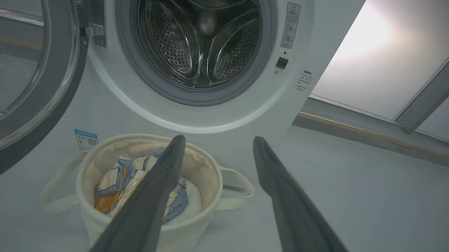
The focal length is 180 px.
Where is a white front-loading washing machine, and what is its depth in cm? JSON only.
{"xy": [200, 69], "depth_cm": 46.2}
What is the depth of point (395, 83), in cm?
135.6
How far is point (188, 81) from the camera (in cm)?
47.7
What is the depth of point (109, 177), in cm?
38.1
